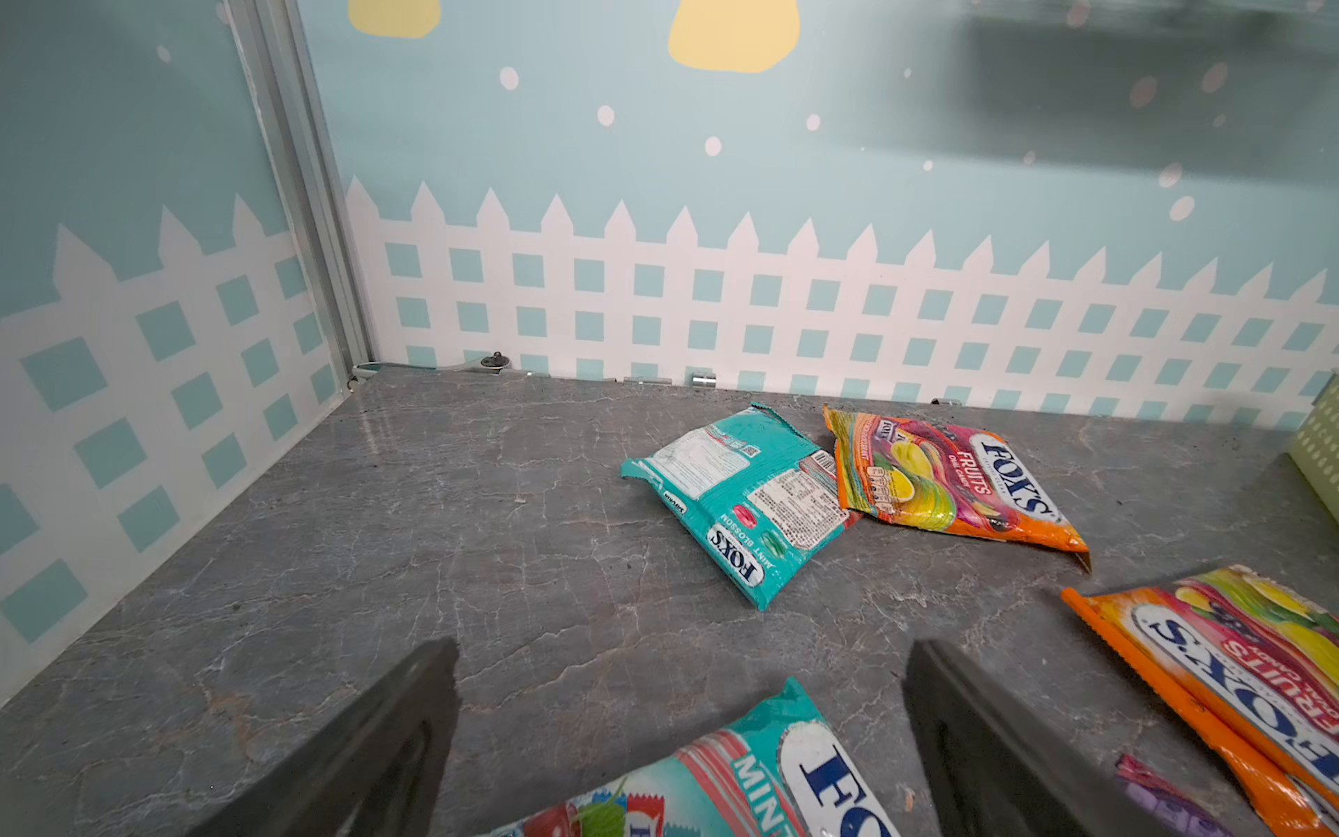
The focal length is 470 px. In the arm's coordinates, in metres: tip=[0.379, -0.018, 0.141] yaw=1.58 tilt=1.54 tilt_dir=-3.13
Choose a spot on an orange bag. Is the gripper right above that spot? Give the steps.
Orange bag: at (1224, 640)
Where the gripper would land: below the image
Gap right in the image ≈ 0.313 m
Gap up in the image ≈ 0.110 m
Image right, in the arm's axes = (cos(yaw), sin(yaw)) = (cos(1.58), sin(1.58)) = (-0.009, 1.000)
Image up, in the arm's axes = (-sin(yaw), cos(yaw)) = (-1.000, -0.009)
Move = gap right × image right + gap up × image up = 0.313 × (-0.009, 1.000) + 0.110 × (-1.000, -0.009) = (-0.113, 0.312) m
New position = tip + move = (0.379, -0.018) + (-0.113, 0.312) = (0.266, 0.294) m
Length of the move = √((-0.113)² + 0.312²) = 0.332 m
Lined up (within 0.02 m)? 0.332 ≥ 0.02, so no
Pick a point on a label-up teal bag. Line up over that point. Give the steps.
Label-up teal bag: at (746, 480)
Where the gripper would land: below the image
Gap right in the image ≈ 0.056 m
Gap up in the image ≈ 0.198 m
Image right, in the arm's axes = (cos(yaw), sin(yaw)) = (cos(1.58), sin(1.58)) = (-0.009, 1.000)
Image up, in the arm's axes = (-sin(yaw), cos(yaw)) = (-1.000, -0.009)
Move = gap right × image right + gap up × image up = 0.056 × (-0.009, 1.000) + 0.198 × (-1.000, -0.009) = (-0.199, 0.054) m
New position = tip + move = (0.379, -0.018) + (-0.199, 0.054) = (0.180, 0.036) m
Length of the move = √((-0.199)² + 0.054²) = 0.206 m
Already lined up (within 0.02 m)? 0.206 ≥ 0.02, so no
